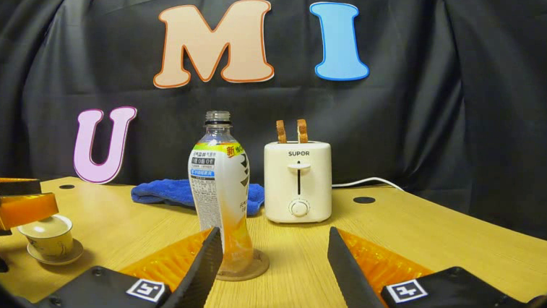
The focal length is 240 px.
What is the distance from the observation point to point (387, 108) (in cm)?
68.4

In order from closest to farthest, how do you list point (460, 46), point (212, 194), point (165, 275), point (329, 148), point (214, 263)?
point (165, 275), point (214, 263), point (212, 194), point (329, 148), point (460, 46)

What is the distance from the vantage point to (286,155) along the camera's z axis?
44.3cm

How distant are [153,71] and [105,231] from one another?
61.2cm

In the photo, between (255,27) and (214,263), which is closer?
(214,263)

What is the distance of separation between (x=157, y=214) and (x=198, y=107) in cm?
40.1

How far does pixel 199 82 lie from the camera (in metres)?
0.68

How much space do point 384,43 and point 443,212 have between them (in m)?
0.64

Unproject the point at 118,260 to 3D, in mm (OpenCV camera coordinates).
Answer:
(-228, 186, 250)

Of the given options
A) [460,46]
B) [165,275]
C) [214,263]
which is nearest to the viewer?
[165,275]

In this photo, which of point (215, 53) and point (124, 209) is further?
point (215, 53)

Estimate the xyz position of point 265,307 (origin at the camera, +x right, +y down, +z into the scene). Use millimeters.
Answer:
(-10, 196, 205)

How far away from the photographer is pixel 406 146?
27.97 inches

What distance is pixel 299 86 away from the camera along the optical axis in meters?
0.69

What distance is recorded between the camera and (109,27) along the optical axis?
2.103 feet

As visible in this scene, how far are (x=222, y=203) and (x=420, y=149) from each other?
743 mm

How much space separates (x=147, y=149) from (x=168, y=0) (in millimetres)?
641

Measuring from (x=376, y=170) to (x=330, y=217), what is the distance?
33.4cm

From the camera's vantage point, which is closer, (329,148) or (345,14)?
(329,148)

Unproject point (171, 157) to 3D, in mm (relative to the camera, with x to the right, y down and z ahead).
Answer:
(-354, 19, 753)

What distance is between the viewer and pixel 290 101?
702 millimetres

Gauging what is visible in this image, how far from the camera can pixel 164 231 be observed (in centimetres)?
40.0

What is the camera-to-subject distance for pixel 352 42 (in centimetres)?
65.4
